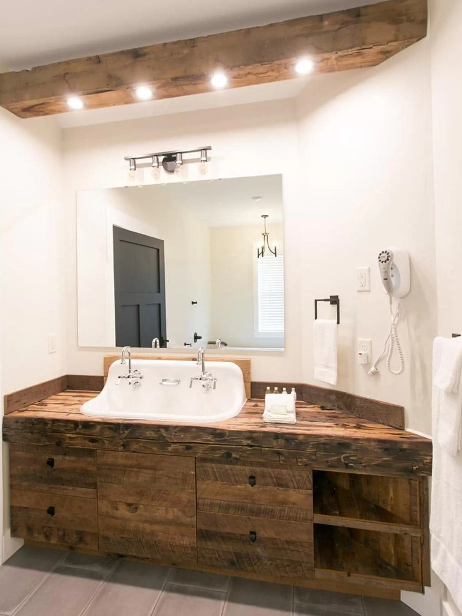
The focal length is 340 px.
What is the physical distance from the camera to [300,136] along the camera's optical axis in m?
1.93

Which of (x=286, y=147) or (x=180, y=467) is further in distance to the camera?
(x=286, y=147)

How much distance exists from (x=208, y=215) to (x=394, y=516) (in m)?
1.83

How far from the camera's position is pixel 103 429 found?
5.40ft

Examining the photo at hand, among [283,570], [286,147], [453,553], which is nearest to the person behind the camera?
[453,553]

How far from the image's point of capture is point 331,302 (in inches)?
69.5

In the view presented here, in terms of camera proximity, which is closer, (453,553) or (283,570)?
(453,553)

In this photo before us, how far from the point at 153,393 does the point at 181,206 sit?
1.17 metres

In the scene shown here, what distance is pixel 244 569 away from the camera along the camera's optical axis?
152 centimetres

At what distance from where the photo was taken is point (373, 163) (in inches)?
63.1

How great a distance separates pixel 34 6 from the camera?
58.2 inches

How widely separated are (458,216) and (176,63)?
1.44m

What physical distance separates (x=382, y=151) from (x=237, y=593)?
7.06 ft

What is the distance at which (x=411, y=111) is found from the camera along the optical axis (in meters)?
1.47

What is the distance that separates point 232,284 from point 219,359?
1.53 ft

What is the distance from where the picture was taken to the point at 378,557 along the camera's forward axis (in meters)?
1.54

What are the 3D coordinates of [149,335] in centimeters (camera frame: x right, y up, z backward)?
(-53, -18, -218)

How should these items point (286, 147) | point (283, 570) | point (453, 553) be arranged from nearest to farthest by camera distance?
1. point (453, 553)
2. point (283, 570)
3. point (286, 147)

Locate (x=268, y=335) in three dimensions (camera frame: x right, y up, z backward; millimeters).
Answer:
(224, -165, -1996)

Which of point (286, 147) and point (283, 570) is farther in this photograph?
point (286, 147)

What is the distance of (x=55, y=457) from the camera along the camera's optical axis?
5.68 ft

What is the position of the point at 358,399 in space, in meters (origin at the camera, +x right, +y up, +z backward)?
(0.63, -0.45, -1.66)

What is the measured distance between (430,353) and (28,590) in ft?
7.04
